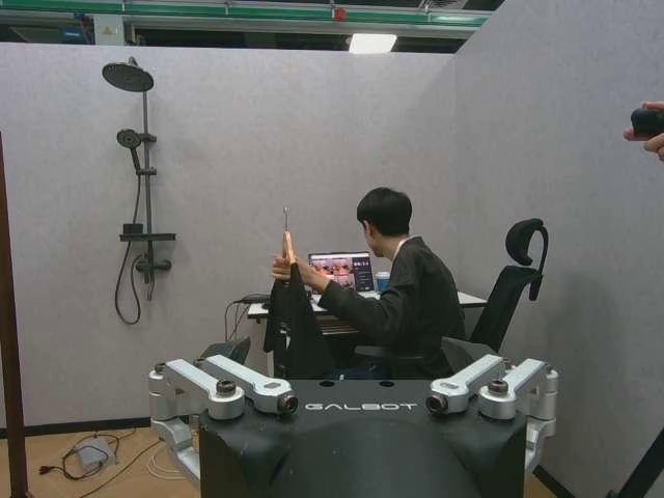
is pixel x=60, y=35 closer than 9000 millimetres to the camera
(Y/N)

Y.

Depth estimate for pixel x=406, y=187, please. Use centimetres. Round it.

243 centimetres.

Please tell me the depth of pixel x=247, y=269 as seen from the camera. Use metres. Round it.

2.37 metres.

